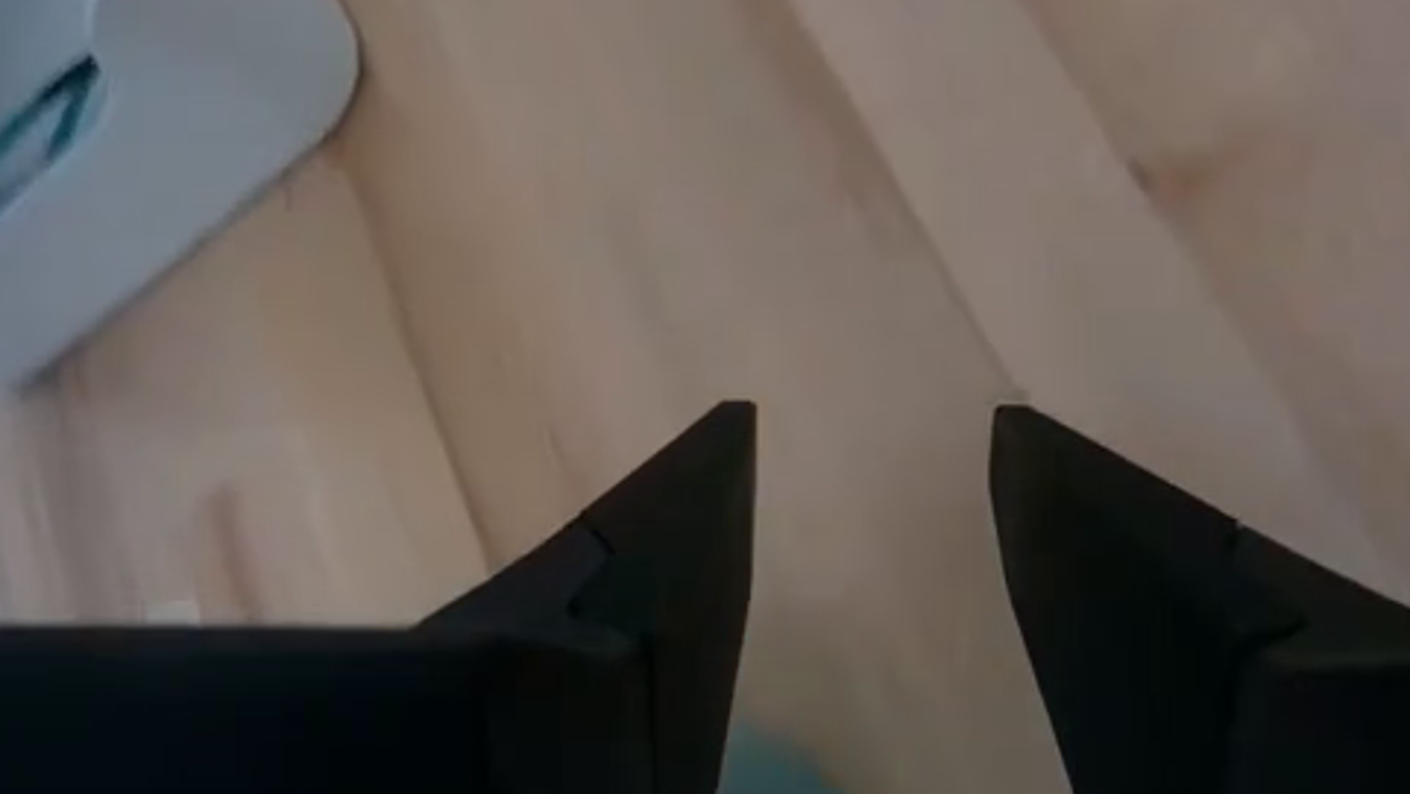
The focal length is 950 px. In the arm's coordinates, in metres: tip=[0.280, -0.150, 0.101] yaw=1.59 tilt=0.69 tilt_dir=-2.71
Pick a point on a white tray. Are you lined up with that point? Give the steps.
White tray: at (98, 21)
Spot straight below the gripper: (1003, 505)
Gap right in the picture ≈ -0.185 m
Gap up in the picture ≈ 0.105 m
Picture right, in the arm's axes = (cos(yaw), sin(yaw)) = (cos(1.59), sin(1.59)) = (-0.019, 1.000)
Picture up, in the arm's axes = (-sin(yaw), cos(yaw)) = (-1.000, -0.019)
Move = gap right · picture right + gap up · picture up = -0.185 · (-0.019, 1.000) + 0.105 · (-1.000, -0.019) = (-0.101, -0.187) m
Target = tip + move = (0.280, -0.150) + (-0.101, -0.187) = (0.179, -0.337) m
Length of the move = √((-0.101)² + (-0.187)²) = 0.213 m
Lined up (within 0.02 m)? 0.213 ≥ 0.02, so no
